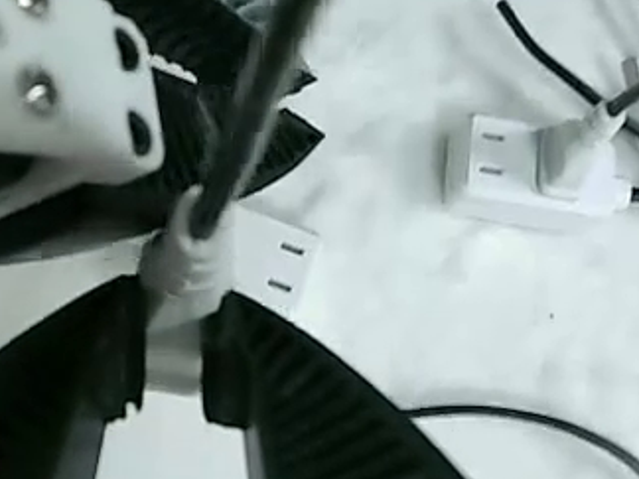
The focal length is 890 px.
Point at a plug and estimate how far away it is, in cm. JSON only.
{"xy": [490, 154], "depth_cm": 27.6}
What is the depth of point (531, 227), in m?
0.280
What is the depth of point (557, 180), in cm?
27.2
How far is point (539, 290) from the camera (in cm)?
27.3
